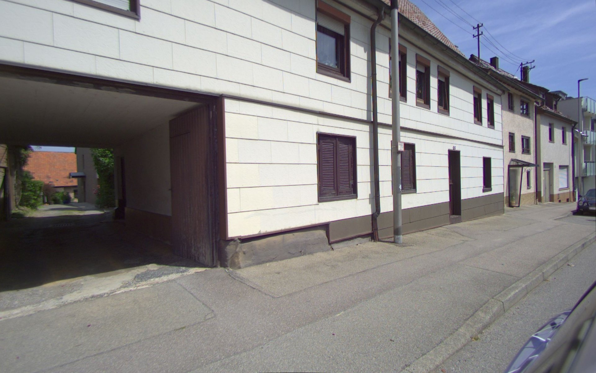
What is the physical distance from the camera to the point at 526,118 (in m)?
19.4

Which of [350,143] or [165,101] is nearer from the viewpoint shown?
[165,101]

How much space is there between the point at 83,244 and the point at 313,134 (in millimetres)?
5299

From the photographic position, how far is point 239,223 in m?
4.54

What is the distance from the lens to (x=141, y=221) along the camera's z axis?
25.5ft

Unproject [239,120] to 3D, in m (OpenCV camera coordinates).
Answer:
(-0.82, -0.90, 4.59)

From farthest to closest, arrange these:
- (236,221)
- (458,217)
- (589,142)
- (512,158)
(589,142), (512,158), (458,217), (236,221)

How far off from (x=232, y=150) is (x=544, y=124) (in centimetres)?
2543

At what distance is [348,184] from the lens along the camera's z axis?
6251mm

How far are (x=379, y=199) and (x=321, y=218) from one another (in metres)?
1.72

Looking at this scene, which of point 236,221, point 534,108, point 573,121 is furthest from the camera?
point 573,121

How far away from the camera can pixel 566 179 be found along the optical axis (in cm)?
2538

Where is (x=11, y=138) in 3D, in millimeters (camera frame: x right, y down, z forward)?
(-6904, -1043, 7531)

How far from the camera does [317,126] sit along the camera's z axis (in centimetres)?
568

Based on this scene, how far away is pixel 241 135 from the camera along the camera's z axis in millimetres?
4590

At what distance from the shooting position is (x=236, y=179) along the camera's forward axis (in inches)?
177

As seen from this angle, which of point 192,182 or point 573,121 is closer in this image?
point 192,182

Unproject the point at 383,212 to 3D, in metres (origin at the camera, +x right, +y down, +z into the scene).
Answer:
(2.04, 0.65, 7.06)

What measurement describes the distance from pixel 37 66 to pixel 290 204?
3.62 meters

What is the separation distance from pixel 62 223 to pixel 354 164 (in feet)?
33.5

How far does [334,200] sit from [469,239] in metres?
3.82

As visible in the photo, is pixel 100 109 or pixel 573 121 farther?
pixel 573 121

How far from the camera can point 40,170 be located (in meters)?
41.2
